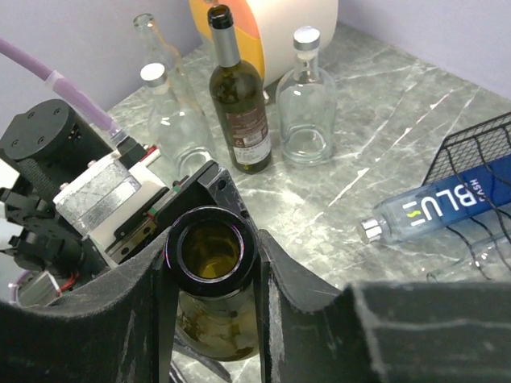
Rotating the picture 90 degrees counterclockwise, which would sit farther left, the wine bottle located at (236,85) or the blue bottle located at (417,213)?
the wine bottle
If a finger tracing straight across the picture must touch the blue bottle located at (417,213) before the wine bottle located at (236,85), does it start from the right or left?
right
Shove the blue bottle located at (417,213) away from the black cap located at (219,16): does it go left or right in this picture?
right
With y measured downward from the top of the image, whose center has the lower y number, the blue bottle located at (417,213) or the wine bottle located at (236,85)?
the wine bottle
